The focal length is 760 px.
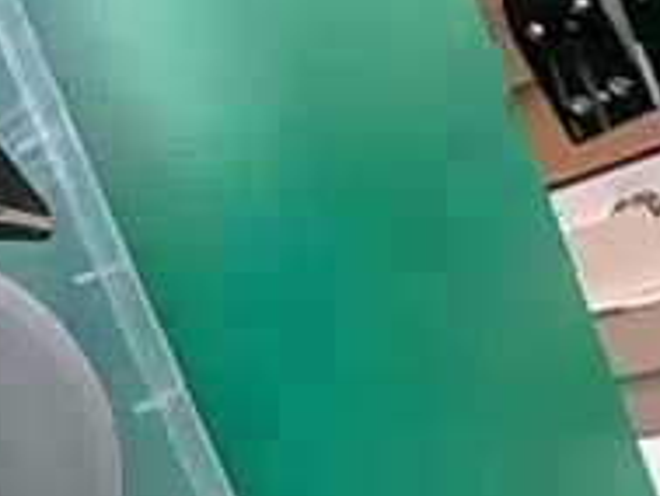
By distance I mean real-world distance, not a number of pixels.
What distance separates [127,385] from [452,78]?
0.724 meters

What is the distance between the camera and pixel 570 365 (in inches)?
36.75

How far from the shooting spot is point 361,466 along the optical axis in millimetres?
556

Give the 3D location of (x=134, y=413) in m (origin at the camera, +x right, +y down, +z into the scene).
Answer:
(-0.068, 0.058, 0.260)

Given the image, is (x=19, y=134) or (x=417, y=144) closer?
(x=19, y=134)

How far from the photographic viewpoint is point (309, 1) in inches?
27.65

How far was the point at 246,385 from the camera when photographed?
0.490 m

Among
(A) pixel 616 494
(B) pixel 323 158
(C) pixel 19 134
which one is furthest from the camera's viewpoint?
(A) pixel 616 494

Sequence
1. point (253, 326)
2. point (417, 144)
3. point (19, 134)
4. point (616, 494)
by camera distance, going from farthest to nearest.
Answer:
point (616, 494)
point (417, 144)
point (253, 326)
point (19, 134)

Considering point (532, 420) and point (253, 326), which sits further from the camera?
point (532, 420)

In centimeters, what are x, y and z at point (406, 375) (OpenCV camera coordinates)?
(6.6, 11.0, 64.0)

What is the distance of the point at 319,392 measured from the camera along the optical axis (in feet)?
1.786

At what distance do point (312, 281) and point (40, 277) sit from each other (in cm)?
32.6

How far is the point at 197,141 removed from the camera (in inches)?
20.80

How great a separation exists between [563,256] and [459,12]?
34.9 centimetres

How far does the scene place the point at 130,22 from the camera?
51.5 centimetres

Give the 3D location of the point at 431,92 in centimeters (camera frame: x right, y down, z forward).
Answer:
(11.3, -17.1, 84.9)

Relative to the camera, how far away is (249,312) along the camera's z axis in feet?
1.688

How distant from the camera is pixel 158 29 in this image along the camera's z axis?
0.534 metres

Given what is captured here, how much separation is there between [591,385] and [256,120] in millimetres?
619

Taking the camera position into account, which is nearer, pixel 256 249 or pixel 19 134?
pixel 19 134

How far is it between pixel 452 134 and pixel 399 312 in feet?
0.924

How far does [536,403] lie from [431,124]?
0.329m
